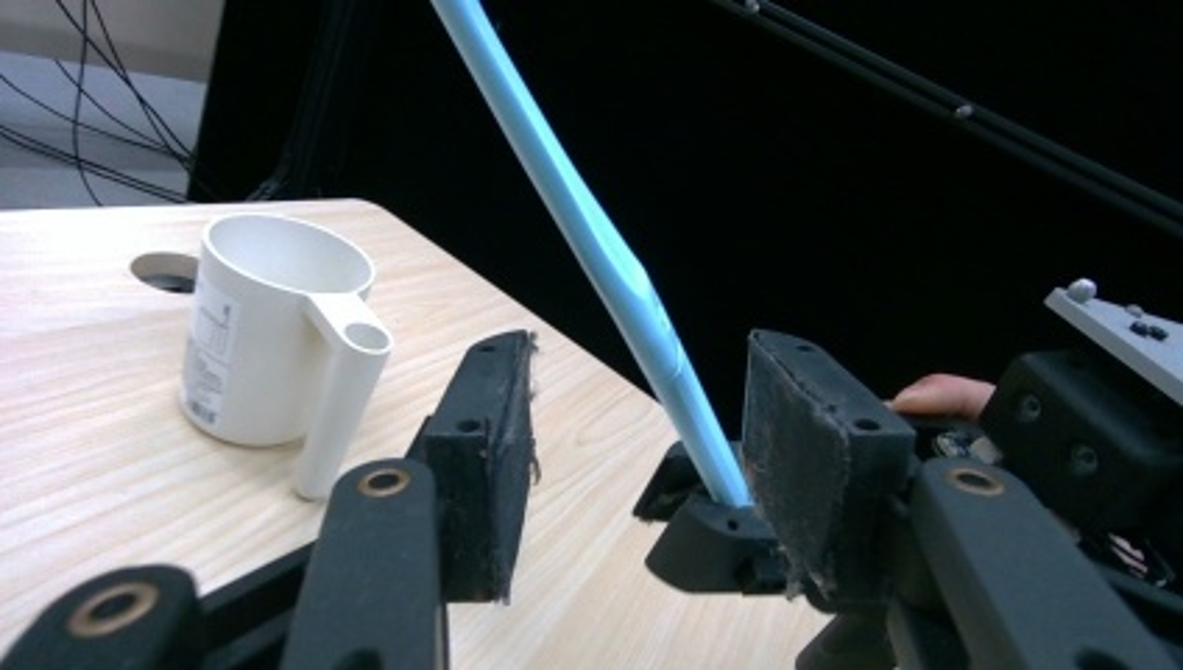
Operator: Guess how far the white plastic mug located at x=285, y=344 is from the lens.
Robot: roughly 26.7 centimeters
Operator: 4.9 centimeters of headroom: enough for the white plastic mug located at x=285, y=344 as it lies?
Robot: no
